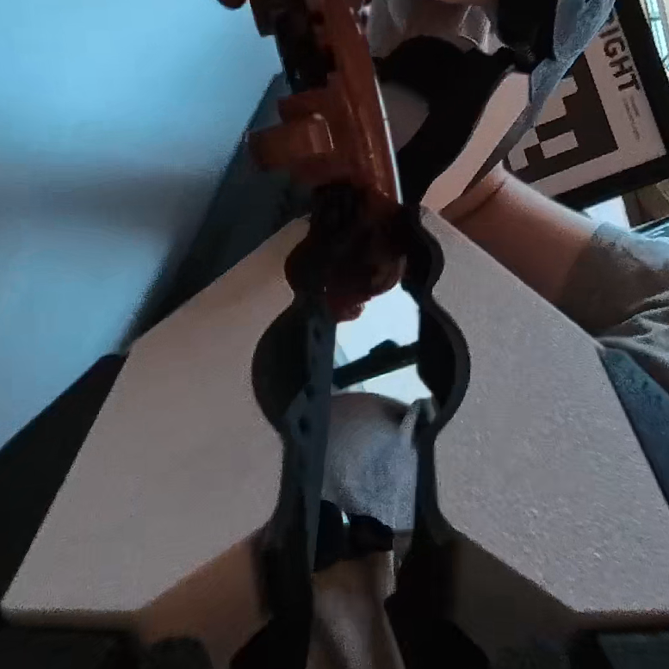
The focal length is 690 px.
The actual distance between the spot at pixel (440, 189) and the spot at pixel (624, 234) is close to 30.4 centimetres.
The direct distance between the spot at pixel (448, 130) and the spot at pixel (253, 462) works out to 14.8 centimetres.
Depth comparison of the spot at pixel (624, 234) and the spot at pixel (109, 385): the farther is the spot at pixel (624, 234).
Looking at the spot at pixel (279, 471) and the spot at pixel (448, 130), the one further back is the spot at pixel (448, 130).
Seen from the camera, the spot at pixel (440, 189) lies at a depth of 20.0 centimetres.
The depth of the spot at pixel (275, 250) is 11.8 centimetres.
